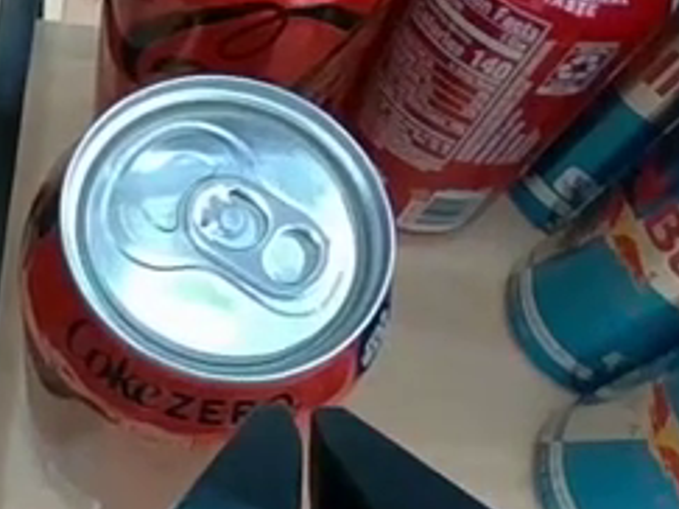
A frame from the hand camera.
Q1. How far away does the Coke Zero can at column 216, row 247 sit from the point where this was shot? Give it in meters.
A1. 0.143m

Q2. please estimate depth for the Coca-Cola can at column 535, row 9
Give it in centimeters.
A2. 20.1cm

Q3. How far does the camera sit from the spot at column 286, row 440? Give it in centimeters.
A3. 9.3cm

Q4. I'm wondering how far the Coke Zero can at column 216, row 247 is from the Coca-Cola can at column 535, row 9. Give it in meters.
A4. 0.098m

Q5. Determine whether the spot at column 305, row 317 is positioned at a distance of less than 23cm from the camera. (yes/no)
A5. yes

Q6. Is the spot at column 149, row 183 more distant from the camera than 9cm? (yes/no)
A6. yes

